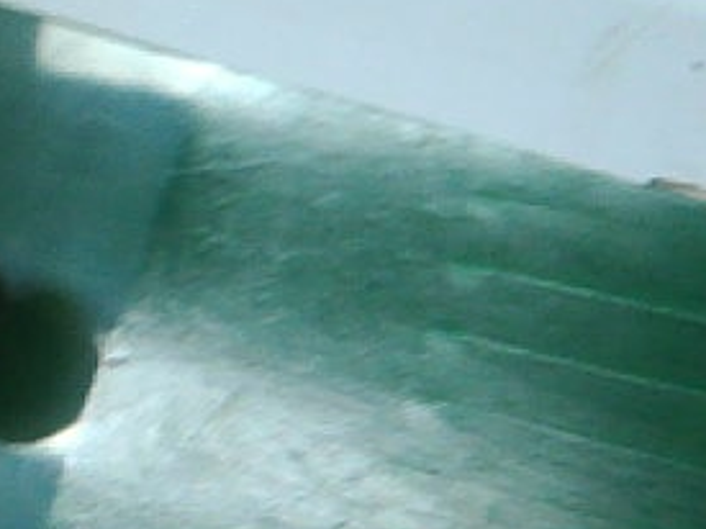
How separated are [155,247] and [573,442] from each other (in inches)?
3.81

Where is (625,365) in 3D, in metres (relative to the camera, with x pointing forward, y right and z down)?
(0.248, 0.054, 0.020)

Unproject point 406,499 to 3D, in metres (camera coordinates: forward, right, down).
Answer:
(0.249, 0.011, 0.047)

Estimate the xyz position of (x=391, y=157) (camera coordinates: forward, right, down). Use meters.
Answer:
(0.266, 0.008, -0.022)

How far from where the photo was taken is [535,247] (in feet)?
0.842

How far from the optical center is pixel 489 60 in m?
0.344

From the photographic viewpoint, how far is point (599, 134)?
33.3 centimetres

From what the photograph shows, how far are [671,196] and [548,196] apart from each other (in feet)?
0.081

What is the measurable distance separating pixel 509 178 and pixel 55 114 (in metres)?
0.100

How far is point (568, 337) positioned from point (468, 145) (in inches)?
1.80

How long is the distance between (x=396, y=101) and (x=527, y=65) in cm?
3.7

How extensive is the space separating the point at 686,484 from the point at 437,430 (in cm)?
5.0

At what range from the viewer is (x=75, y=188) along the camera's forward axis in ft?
0.908

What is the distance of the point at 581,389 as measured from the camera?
0.248 meters

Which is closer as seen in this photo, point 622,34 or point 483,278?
point 483,278

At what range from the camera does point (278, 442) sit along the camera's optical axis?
0.256 metres

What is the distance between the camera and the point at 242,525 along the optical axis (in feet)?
0.830

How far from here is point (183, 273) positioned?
0.268 metres

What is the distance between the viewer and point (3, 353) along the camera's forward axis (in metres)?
0.270

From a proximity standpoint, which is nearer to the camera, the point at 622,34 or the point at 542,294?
the point at 542,294
